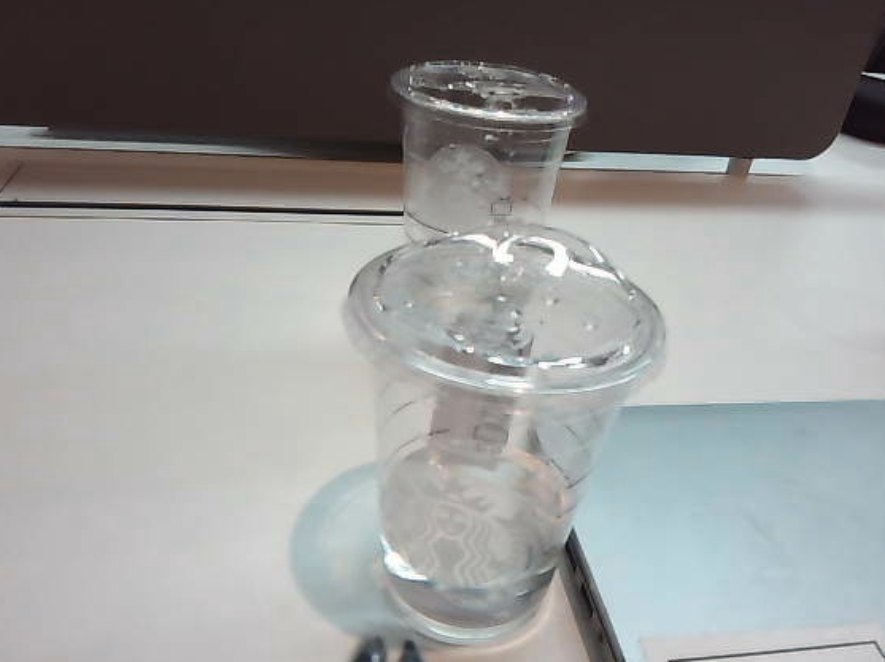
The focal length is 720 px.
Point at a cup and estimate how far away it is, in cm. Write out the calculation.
Location: (486, 126)
Edges: (404, 152), (567, 136)
Size in pixels = sqrt((567 - 404)**2 + (152 - 136)**2) = 164 px
Physical size ~ 7.9 cm
Distance from the camera = focal length * physical size / size in pixels = 720 * 7.9 / 164 = 34.7 cm
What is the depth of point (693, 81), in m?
0.699
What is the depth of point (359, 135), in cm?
66.9
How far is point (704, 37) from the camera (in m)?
0.673
